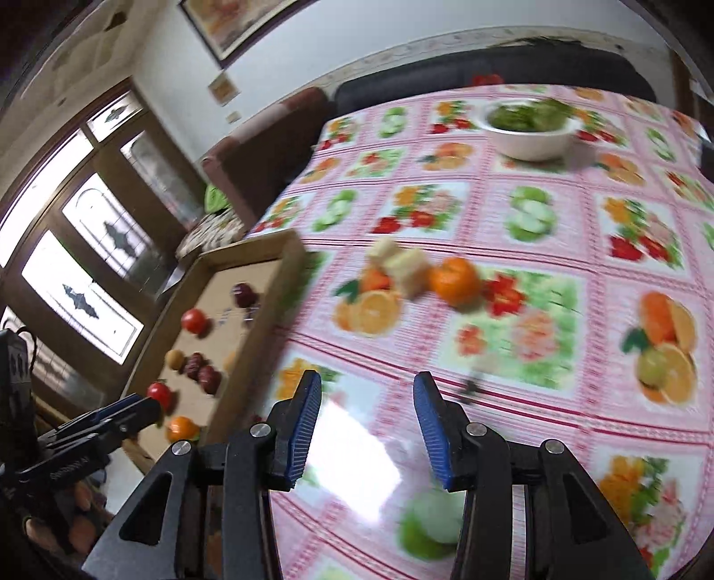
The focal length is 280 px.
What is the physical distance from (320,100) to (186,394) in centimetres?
188.1

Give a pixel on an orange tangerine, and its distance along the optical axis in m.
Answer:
(454,280), 0.180 m

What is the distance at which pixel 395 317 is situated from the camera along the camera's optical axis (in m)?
0.217

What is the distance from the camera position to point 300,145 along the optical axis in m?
1.401

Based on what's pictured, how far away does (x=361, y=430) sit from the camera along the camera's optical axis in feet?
0.558

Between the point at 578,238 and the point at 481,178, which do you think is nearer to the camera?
the point at 578,238

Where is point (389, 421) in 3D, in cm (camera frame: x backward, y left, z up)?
(-16.7, -1.6, -7.4)

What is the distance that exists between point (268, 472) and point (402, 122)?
532 mm

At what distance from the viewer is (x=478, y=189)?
0.268m

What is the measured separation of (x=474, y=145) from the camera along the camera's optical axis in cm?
32.8

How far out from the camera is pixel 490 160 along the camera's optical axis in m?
0.293

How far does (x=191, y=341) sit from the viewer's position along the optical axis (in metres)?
0.305

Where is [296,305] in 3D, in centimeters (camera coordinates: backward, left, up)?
(-27.5, 6.9, 0.2)

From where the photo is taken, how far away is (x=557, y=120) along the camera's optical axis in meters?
0.212

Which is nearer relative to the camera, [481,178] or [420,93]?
[481,178]

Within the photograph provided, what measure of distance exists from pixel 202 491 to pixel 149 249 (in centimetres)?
328.3

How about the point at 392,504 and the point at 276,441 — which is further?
the point at 392,504

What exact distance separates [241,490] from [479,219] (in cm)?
27.1
